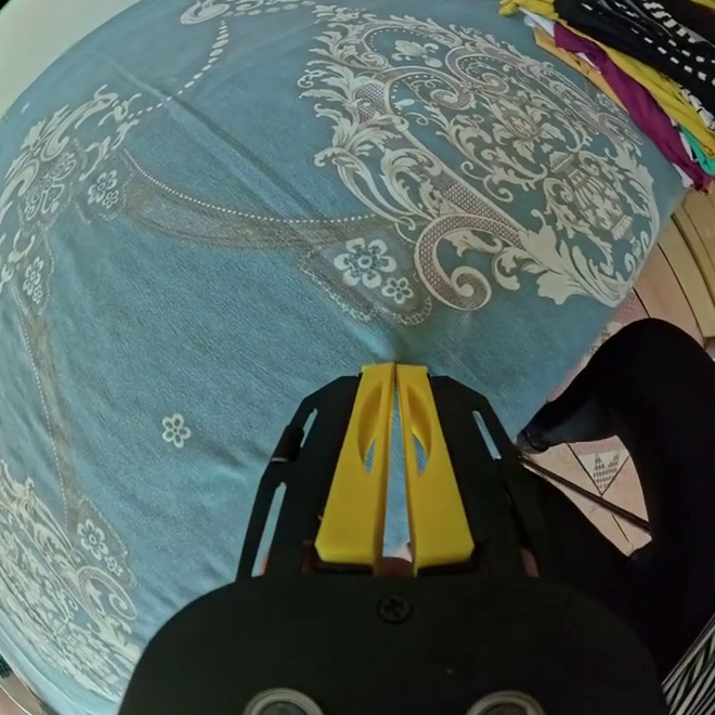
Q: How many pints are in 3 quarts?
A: There are 6 pints in 3 quarts.
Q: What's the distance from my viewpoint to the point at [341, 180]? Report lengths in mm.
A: 187 millimetres.
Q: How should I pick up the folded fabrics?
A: Support the stack from underneath
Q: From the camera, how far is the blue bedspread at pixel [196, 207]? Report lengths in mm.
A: 183 millimetres.
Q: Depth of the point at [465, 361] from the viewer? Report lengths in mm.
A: 174 millimetres.
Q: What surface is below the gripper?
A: A patterned blue cloth
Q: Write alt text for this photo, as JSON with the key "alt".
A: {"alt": "A gripper with yellow fingertips over a blue cloth with pale floral and scroll patterns, with colourful folded fabrics at the top right."}
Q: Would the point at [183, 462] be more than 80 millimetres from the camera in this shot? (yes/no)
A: Yes.
